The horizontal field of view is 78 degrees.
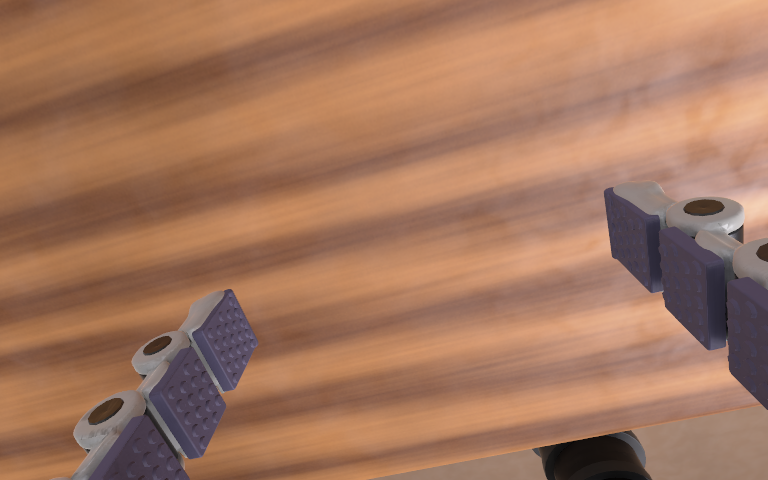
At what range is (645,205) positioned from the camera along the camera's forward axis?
11.8cm

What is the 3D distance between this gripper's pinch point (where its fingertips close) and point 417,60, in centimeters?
16.4

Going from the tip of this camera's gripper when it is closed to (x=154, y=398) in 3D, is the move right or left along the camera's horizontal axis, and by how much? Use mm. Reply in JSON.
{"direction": "left", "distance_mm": 64}

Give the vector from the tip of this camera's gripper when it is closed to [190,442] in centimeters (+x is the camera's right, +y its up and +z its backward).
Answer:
(-5.7, -4.0, 3.3)

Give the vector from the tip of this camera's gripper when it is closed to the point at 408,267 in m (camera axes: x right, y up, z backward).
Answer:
(0.007, -0.009, -0.173)

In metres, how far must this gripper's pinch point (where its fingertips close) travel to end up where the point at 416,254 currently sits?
0.169

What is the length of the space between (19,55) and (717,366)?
0.500 metres

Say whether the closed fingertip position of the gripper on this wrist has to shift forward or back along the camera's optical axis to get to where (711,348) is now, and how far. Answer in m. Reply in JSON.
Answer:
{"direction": "back", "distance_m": 0.049}

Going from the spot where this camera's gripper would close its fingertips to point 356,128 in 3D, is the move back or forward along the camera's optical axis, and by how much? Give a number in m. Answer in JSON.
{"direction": "forward", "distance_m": 0.137}

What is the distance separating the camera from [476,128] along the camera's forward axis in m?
0.283

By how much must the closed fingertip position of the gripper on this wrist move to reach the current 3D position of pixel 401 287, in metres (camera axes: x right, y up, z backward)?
(0.002, -0.023, -0.179)

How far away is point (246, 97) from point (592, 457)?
24.85 inches

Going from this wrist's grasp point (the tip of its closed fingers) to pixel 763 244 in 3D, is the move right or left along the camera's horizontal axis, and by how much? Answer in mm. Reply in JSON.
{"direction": "right", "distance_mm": 62}

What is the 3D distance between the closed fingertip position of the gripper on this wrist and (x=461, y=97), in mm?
162

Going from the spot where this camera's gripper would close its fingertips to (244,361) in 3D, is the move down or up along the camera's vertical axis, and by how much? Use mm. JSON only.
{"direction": "down", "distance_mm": 28}

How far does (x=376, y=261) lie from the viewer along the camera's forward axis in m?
0.321

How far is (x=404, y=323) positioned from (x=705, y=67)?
0.784 ft

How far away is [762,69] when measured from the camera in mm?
265

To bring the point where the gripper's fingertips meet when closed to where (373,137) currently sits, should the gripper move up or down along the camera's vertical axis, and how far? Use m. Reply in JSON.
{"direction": "up", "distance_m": 0.072}

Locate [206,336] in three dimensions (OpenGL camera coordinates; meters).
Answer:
(-0.050, -0.027, -0.133)
